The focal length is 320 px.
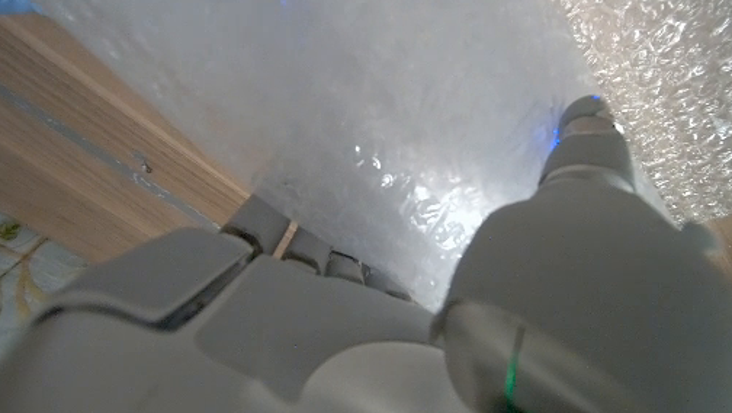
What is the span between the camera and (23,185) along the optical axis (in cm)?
39.4

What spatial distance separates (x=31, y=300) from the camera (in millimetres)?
437

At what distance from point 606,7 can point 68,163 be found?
1.571ft

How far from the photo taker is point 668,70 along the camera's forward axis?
0.594ft

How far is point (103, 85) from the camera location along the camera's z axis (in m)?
0.268

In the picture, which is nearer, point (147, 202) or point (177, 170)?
point (177, 170)

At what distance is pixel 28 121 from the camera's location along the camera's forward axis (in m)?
0.317

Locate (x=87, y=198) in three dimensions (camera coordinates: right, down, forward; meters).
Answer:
(-0.322, -0.009, 0.383)

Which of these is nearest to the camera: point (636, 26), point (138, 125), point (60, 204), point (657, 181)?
point (636, 26)

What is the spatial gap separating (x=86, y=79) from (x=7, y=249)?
348mm

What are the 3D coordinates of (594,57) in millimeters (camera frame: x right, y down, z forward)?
(131, -79, 181)

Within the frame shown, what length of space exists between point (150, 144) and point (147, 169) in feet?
0.109

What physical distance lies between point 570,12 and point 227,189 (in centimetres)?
29.8

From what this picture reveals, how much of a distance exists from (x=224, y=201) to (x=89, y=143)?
13.4 cm

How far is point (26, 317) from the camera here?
1.404 feet

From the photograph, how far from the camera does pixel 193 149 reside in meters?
0.293

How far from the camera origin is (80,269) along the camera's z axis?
483 mm

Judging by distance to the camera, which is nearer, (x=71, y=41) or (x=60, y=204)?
(x=71, y=41)

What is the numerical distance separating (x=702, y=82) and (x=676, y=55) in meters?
0.024

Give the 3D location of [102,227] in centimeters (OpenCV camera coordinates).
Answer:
(-33.6, 2.5, 42.1)

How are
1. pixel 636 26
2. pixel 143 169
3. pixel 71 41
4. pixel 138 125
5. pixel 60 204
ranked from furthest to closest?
pixel 60 204 → pixel 143 169 → pixel 138 125 → pixel 71 41 → pixel 636 26

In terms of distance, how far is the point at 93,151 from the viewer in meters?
0.326

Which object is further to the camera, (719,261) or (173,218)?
(173,218)
